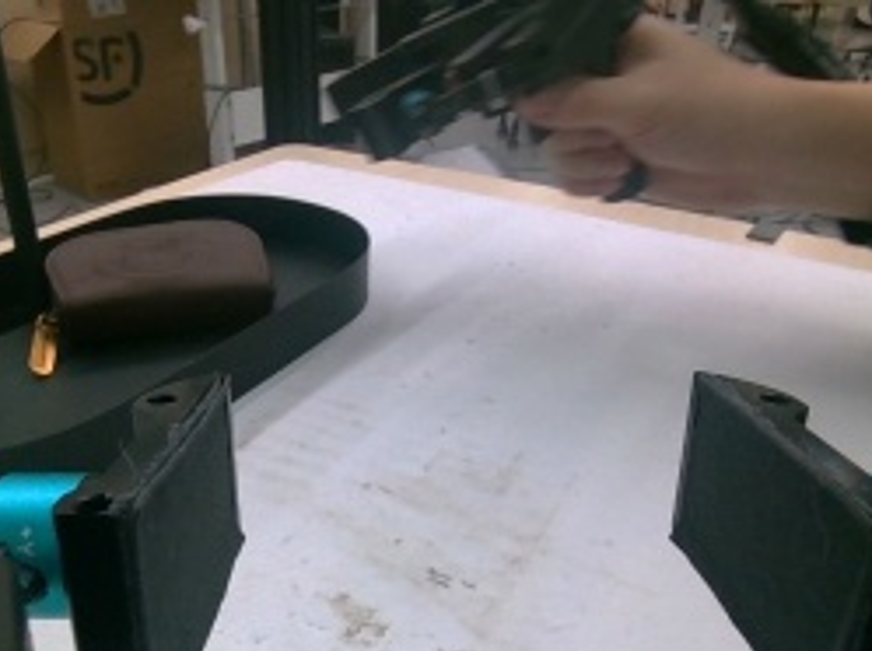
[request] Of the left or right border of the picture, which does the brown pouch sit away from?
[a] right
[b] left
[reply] a
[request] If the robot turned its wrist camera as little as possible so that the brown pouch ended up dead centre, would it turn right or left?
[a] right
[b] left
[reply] b
